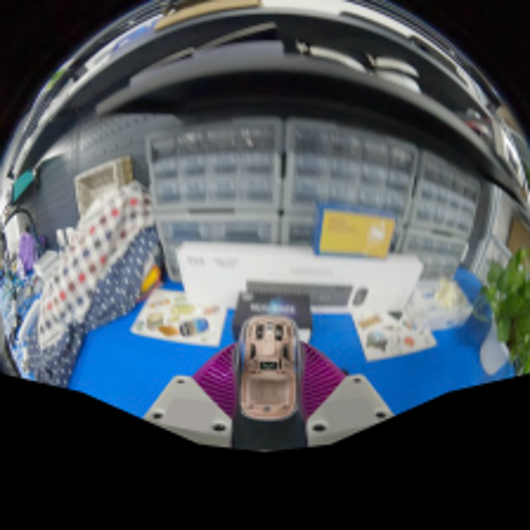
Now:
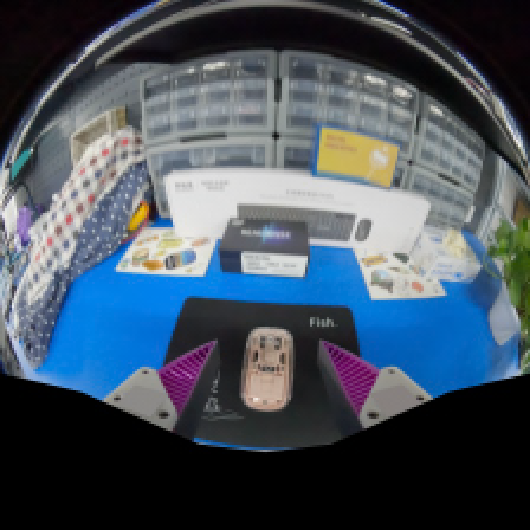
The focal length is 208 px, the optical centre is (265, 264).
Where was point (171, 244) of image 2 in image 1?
[184, 310]
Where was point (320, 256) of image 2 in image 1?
[321, 323]
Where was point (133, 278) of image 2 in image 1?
[149, 340]
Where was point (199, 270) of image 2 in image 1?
[213, 340]
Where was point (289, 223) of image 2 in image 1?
[294, 296]
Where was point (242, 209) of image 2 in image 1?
[251, 285]
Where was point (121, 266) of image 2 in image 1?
[137, 328]
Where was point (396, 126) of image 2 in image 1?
[393, 192]
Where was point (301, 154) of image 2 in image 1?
[305, 230]
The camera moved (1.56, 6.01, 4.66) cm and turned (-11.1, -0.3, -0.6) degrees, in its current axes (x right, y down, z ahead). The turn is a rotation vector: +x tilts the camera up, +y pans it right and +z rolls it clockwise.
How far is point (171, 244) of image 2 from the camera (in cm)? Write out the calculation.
In image 1: (184, 310)
Lens distortion: too large to triangulate
Estimated depth ≈ 41.0 cm
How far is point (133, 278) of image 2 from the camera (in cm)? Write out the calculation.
In image 1: (149, 340)
Lens distortion: too large to triangulate
Estimated depth ≈ 34.1 cm
